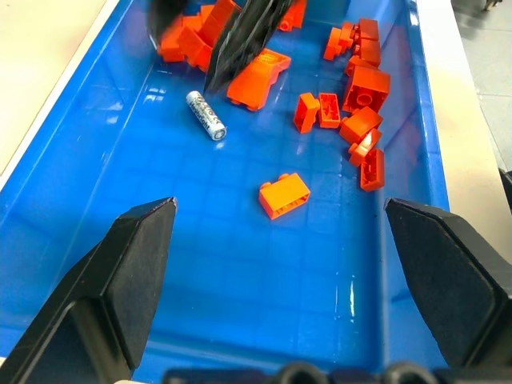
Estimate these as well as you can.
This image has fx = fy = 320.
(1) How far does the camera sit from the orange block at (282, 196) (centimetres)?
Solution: 20.9 cm
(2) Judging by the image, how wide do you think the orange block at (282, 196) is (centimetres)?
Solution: 2.2 cm
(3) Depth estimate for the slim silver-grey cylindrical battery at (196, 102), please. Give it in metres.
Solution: 0.244 m
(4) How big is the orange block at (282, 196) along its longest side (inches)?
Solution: 1.3 in
